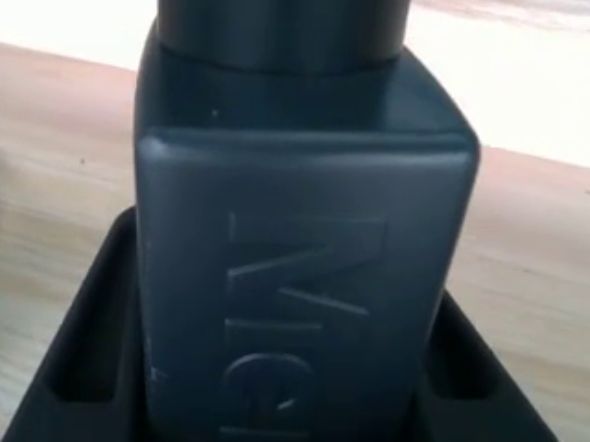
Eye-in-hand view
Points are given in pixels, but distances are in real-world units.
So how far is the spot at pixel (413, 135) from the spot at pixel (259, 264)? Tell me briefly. My estimate is 2.1 centimetres.
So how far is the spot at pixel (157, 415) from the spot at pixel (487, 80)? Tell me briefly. My estimate is 36.4 centimetres.
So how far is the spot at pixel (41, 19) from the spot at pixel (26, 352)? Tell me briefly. My estimate is 35.4 centimetres.
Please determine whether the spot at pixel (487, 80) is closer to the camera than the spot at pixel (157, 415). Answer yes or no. No
